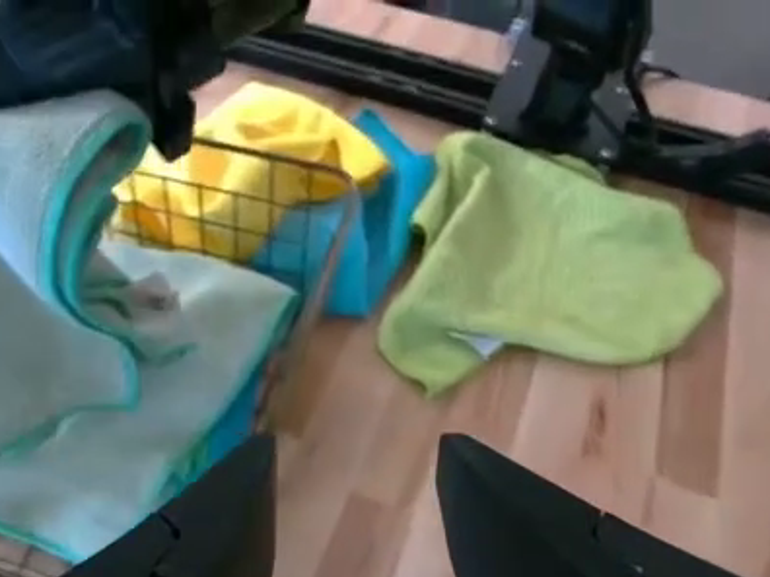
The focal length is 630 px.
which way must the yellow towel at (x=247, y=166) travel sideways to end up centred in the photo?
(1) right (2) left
(1)
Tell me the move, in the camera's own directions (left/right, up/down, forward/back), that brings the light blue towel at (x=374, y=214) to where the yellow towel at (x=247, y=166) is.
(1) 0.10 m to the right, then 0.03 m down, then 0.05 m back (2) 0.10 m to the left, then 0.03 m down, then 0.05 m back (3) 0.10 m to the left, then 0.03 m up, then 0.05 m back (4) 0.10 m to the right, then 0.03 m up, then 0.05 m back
(3)
